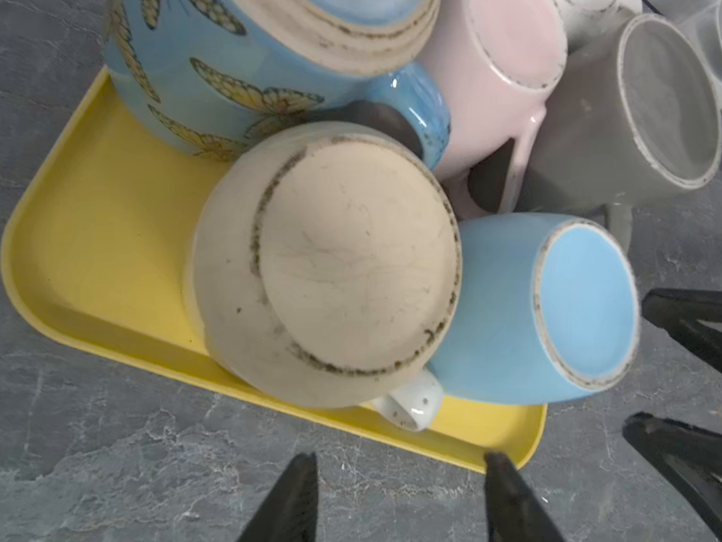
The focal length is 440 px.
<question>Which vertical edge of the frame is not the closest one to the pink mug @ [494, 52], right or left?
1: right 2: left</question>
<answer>2</answer>
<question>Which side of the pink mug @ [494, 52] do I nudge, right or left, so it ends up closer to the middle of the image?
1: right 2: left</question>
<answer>1</answer>
